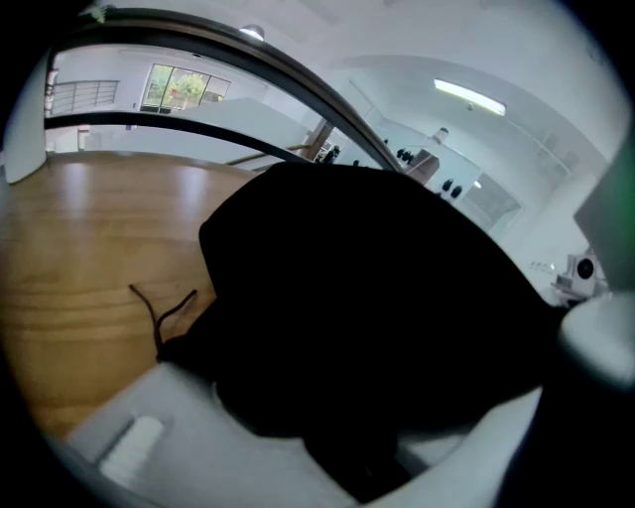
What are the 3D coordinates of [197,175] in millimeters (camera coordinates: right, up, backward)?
(-230, 141, -203)

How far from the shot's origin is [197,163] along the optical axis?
0.225m

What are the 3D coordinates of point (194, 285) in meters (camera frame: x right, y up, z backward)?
(-0.115, -0.028, -0.106)

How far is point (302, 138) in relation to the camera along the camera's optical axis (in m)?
1.673

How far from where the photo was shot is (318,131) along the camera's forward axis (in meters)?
1.605

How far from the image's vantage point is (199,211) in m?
0.159

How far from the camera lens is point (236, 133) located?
11.71 inches

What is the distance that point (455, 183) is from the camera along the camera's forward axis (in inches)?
91.38

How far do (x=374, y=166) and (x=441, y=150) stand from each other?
1.546 m

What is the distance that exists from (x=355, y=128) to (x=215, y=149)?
153.4 cm

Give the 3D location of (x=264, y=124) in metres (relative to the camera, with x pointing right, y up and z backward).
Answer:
(-0.686, 1.446, -1.297)

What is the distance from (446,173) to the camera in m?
2.388

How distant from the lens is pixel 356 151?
3.310 m

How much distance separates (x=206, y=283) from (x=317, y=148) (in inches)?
86.01

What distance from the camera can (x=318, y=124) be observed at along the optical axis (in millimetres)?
1593
